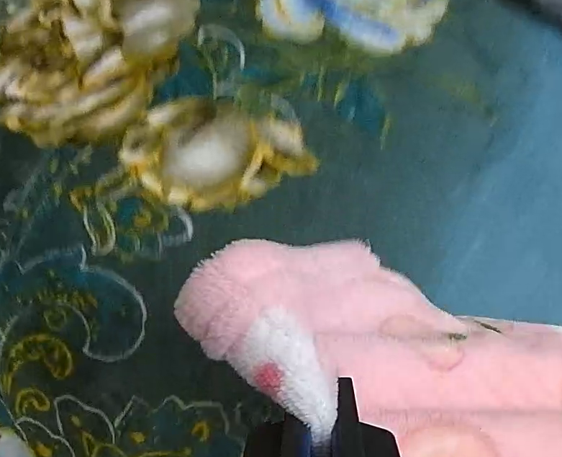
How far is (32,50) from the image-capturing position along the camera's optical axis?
334 mm

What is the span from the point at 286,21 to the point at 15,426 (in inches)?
14.30

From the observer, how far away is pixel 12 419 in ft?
0.798

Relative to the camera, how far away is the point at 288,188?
0.287 m

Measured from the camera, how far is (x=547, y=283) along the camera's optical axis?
0.849 ft

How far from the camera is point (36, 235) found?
0.930 ft

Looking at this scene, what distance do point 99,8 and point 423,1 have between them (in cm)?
28.6

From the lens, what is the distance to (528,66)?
30.9 centimetres

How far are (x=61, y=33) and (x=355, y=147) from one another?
281 millimetres

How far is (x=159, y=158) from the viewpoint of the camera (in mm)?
297

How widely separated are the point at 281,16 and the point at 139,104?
0.437 ft

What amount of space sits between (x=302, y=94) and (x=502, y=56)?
0.172 m

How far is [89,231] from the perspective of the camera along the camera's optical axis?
282mm

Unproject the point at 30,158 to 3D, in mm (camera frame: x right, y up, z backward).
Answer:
(-195, 58, -302)

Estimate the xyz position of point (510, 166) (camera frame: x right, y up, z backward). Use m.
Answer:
(0.163, 0.047, -0.285)

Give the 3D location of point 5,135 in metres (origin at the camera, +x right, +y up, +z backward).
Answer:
(-0.228, 0.081, -0.309)

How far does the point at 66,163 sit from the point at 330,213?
195 mm

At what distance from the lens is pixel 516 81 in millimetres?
306
